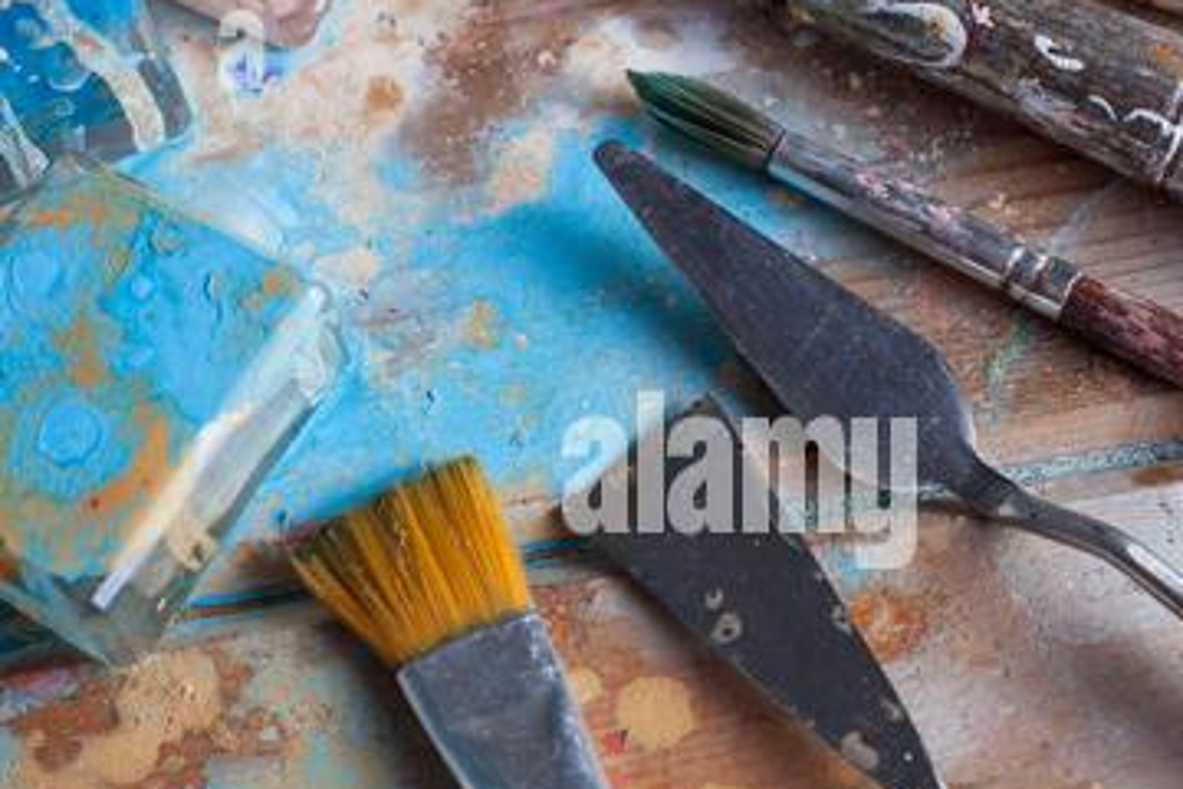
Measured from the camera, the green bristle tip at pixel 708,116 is 42.0 cm away.
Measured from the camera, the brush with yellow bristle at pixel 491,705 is 38.1 cm away.
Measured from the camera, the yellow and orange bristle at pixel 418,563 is 38.7 cm away.
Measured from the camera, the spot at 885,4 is 41.9 cm away.
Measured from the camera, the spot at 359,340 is 41.4 cm away.
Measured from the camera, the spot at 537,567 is 40.2 cm away.
